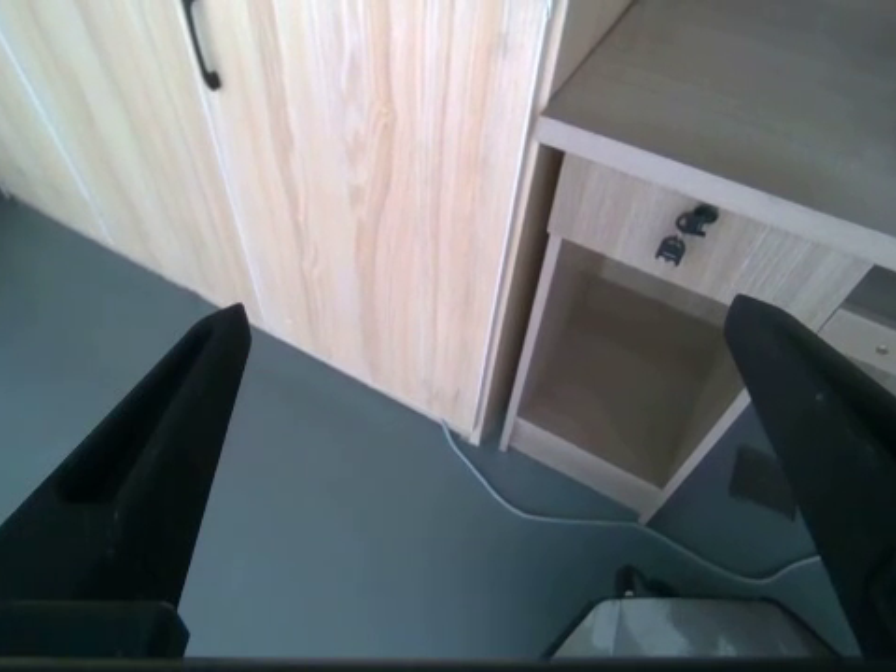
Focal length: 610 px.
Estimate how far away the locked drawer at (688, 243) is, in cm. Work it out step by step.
Actual size ≈ 29.2 cm
Edge pixels: (556, 194), (840, 299)
Size in the image = √((840 - 556)² + (299 - 194)²) = 303 px
Depth = focal length · actual size / size in the image = 610 · 29.2 / 303 = 58.8 cm
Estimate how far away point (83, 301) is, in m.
1.35
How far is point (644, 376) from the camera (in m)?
1.11
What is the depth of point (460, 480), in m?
1.13
